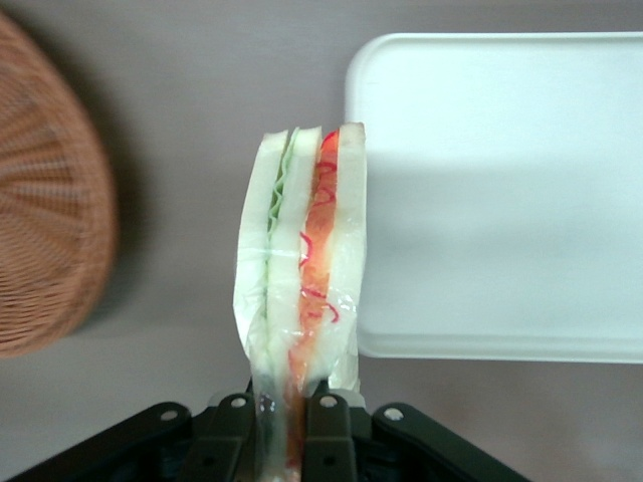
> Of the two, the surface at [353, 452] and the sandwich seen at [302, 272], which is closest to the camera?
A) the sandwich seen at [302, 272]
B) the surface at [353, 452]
B
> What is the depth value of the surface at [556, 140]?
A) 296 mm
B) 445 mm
A
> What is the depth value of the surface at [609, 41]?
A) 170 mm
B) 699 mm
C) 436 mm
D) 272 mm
D
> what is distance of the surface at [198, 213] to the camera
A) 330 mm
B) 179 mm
A
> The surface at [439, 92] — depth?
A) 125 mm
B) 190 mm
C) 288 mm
C
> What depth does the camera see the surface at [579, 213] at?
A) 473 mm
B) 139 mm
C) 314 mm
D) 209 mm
C
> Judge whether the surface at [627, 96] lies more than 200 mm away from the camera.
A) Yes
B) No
A
